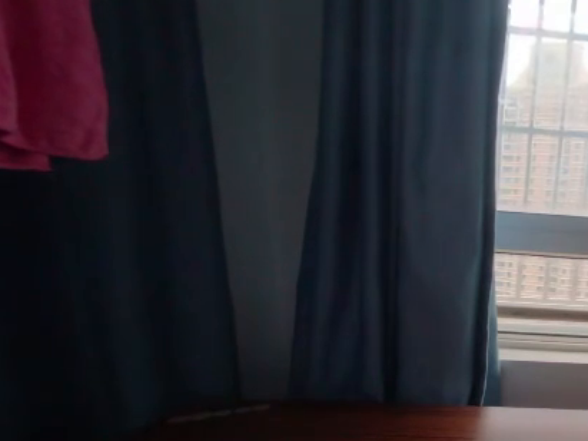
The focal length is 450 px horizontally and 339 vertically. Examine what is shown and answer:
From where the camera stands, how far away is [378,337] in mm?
854

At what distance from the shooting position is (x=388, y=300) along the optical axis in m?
0.850

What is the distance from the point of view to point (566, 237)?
2.973ft

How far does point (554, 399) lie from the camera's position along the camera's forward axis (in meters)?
0.890

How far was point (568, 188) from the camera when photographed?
1.504 meters

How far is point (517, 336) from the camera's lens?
99.6cm

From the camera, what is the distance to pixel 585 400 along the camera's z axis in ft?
2.857

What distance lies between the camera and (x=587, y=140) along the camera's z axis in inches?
56.87
